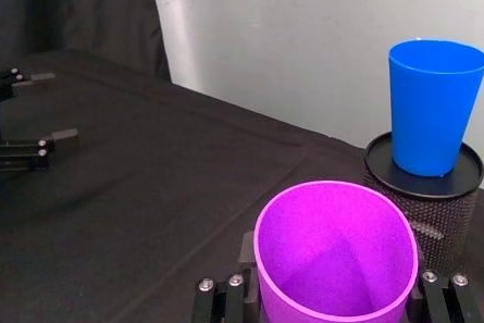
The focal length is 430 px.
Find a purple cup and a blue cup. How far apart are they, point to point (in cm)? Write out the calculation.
Purple cup: pixel (334, 245), depth ≈ 16.4 cm
Blue cup: pixel (435, 74), depth ≈ 25.3 cm
Offset in the image plane ≈ 9.9 cm
Depth offset = 25.3 - 16.4 = 8.9 cm
Total distance = √(offset in the image plane² + depth offset²) = √(9.9² + 8.9²) = 13.3 cm
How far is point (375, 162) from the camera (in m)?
0.314
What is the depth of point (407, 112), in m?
0.280
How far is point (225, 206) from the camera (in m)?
0.414
